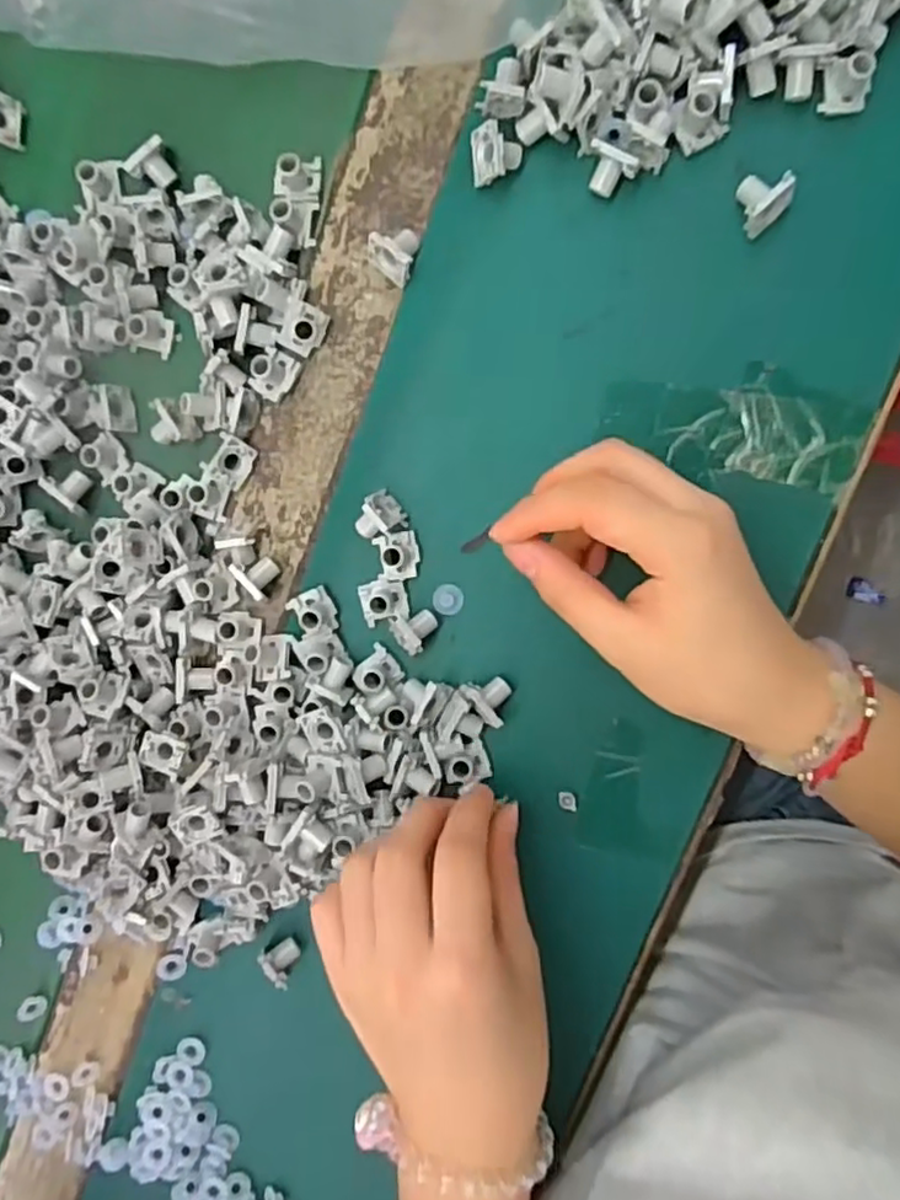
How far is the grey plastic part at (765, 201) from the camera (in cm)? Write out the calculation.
Opposite edges: (753, 175), (753, 240)
True size ≈ 2.6 cm
Size in pixels = 240 - 175 = 65 px
Focal length ≈ 770 px
Depth = focal length * true size / size in pixels = 770 * 2.6 / 65 = 30.8 cm
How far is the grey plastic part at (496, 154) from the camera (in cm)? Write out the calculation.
Opposite edges: (489, 118), (489, 186)
True size ≈ 2.8 cm
Size in pixels = 186 - 118 = 68 px
Depth = focal length * true size / size in pixels = 770 * 2.8 / 68 = 31.7 cm
